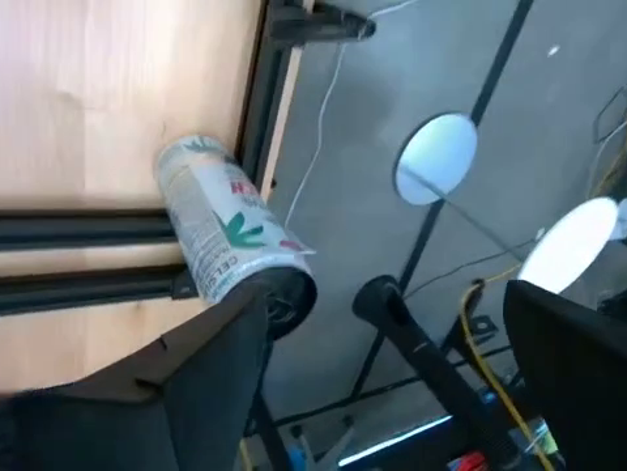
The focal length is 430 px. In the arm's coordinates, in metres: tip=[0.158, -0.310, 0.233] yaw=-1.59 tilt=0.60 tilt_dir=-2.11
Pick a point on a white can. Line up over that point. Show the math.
White can: at (237, 244)
Where the gripper would land: (168, 70)
Offset right in the picture: about -0.007 m (measured in the arm's xy plane; from this camera angle, the point appears right of the landing spot)
Offset up in the picture: about -0.048 m
Picture right, in the arm's axes = (cos(yaw), sin(yaw)) = (cos(-1.59), sin(-1.59)) = (-0.019, -1.000)
Picture up, in the arm's axes = (-sin(yaw), cos(yaw)) = (1.000, -0.019)
Move = offset right * picture right + offset up * picture up = -0.007 * (-0.019, -1.000) + (-0.048) * (1.000, -0.019) = (-0.048, 0.008) m
Goal = tip + move = (0.158, -0.310) + (-0.048, 0.008) = (0.110, -0.302) m
Length of the move = sqrt((-0.048)^2 + 0.008^2) = 0.049 m
Lined up before moving (within 0.02 m)? 0.049 >= 0.02, so no
